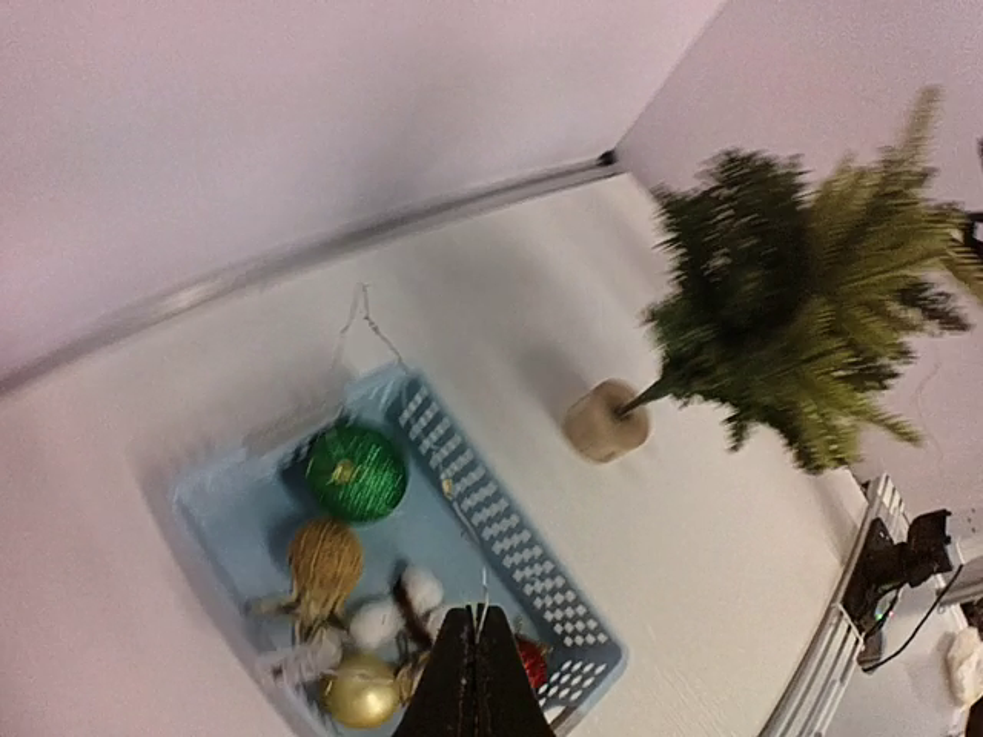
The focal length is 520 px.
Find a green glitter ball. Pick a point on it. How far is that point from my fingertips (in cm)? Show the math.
Where the fingertips would meet: at (475, 629), depth ≈ 9.3 cm
Green glitter ball: at (357, 469), depth ≈ 36.5 cm
Ahead = object depth - fingertip depth = 36.5 - 9.3 = 27.2 cm
Right of the fingertips ≈ -8.6 cm
Down from the fingertips ≈ 2.6 cm
Distance = √(ahead² + right² + down²) = √(27.2² + (-8.6)² + 2.6²) = 28.6 cm
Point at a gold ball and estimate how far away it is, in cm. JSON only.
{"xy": [360, 694], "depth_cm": 30.5}
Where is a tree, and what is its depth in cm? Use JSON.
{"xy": [800, 300], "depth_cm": 26.1}
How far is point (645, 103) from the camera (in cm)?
76.3
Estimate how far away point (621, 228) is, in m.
0.766
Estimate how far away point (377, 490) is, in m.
0.368
